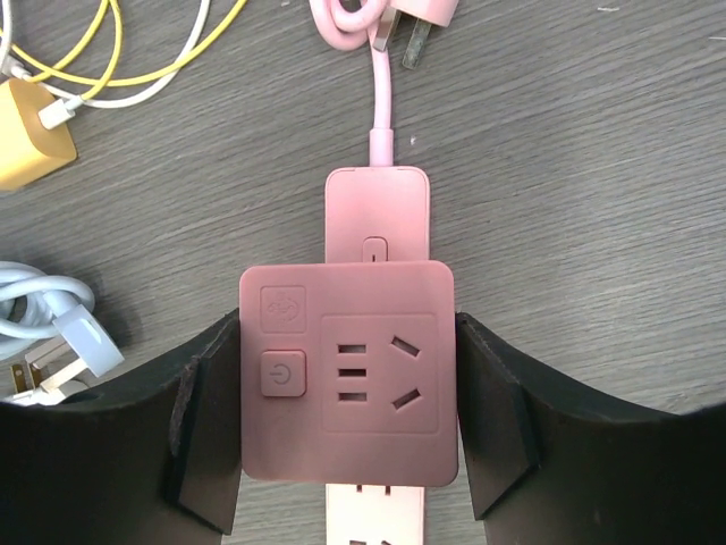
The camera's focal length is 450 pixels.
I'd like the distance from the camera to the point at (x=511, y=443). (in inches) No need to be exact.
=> Its depth is about 3 in.
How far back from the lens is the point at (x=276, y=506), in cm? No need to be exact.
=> Close to 22 cm.
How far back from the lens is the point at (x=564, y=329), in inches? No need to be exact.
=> Its depth is about 8 in.
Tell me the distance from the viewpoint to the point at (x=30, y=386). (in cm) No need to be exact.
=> The point at (x=30, y=386) sits about 24 cm away.
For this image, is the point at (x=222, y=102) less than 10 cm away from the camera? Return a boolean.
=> false
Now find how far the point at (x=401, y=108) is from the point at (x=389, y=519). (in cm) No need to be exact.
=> Straight line: 18 cm.
